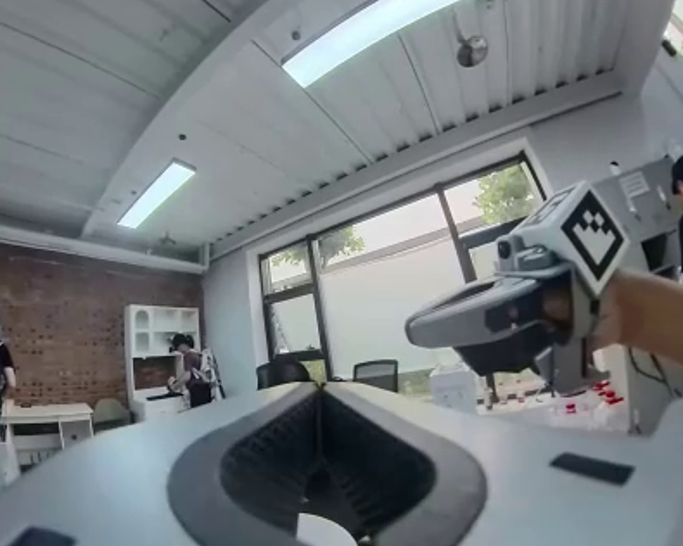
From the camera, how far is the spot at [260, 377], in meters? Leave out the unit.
1.391
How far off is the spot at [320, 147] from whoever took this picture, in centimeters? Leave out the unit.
227.4
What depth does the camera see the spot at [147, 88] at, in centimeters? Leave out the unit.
120.5
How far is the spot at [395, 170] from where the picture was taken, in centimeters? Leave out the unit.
254.8
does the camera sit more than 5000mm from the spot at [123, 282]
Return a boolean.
False
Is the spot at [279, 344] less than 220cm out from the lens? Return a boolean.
False
